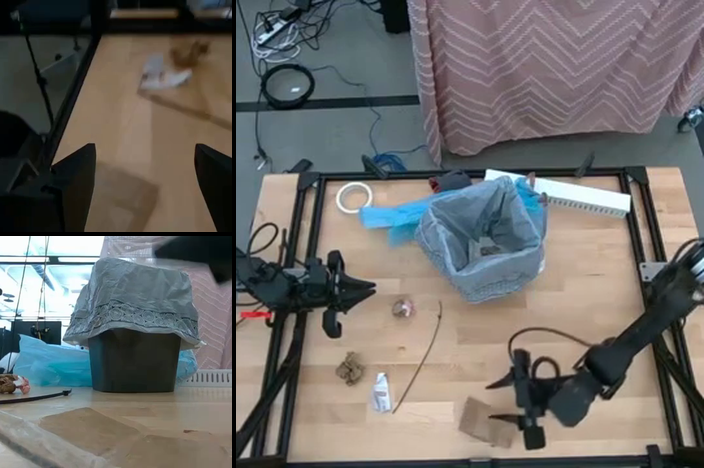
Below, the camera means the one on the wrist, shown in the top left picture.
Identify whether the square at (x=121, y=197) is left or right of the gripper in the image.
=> Left.
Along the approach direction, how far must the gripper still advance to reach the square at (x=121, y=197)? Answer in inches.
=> 3.1 inches.
